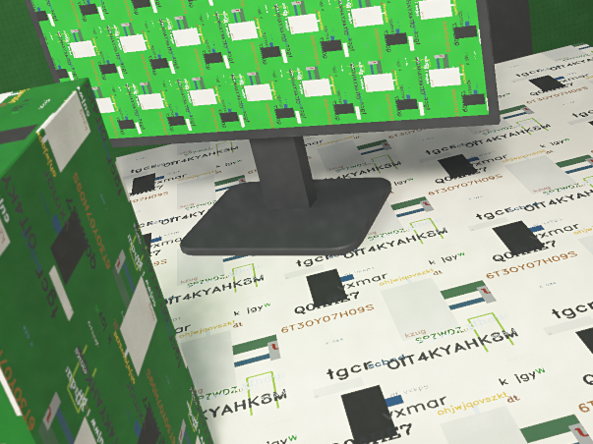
1. Is the spot at (139,158) more in the foreground than the monitor at (274,87)? Write 1 for yes and 0 for no.
0
2. Compare the depth of the spot at (246,190) and the spot at (366,93). Which is farther?
the spot at (246,190)
3. Depth to the spot at (279,218), please. Measure in cm.
94.1 centimetres or so.
4. Let me know the depth of the spot at (154,129). Measure in cm.
Roughly 95.7 centimetres from the viewpoint.
